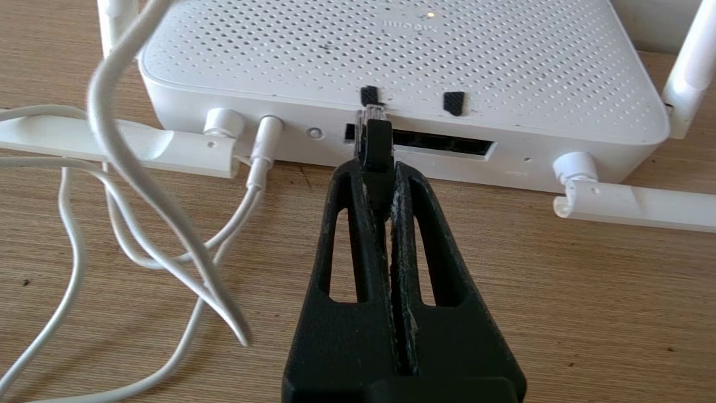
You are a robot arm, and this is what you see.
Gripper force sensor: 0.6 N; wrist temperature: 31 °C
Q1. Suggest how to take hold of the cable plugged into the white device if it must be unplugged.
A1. Grip the plug, not the cord.

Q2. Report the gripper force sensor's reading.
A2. 0.6 N

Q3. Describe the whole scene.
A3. A white router with a perforated top and several antennas sits on a wood-grain surface. White cables loop across the left side, and one is plugged into the back of the router. A black gripper reaches in from the bottom, with its tip at the router's ports.

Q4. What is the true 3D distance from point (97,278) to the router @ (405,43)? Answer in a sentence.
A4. Between point (97,278) and the router @ (405,43), the distance is 0.151 m.

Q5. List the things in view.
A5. A white router with antennas, white cables, a black gripper and a wood-grain surface are in view.

